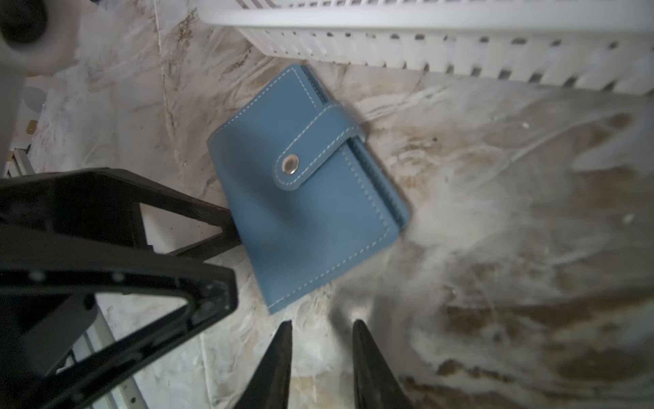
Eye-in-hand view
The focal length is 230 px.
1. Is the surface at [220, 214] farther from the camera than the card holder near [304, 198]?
Yes.
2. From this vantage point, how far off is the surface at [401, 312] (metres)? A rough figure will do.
0.10 metres.
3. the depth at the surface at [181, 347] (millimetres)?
157 millimetres.
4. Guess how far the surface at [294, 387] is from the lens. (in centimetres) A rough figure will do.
12 centimetres.
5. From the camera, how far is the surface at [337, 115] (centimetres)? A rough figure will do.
11 centimetres.
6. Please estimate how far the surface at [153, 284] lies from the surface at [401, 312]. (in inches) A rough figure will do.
4 inches.
